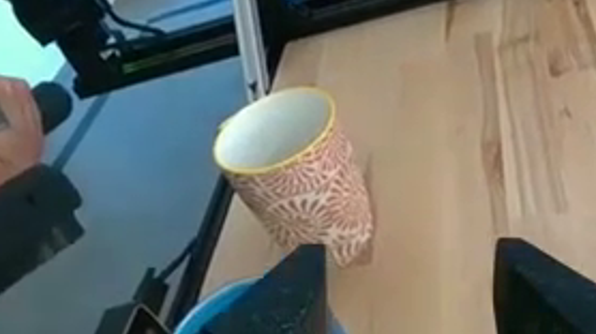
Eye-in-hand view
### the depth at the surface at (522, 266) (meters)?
approximately 0.092m

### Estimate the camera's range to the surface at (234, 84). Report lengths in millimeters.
approximately 870mm

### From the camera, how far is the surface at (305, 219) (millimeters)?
approximately 445mm

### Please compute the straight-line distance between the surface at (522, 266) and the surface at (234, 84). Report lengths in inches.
approximately 31.2in

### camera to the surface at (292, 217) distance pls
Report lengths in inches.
approximately 17.5in

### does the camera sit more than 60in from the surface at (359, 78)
no

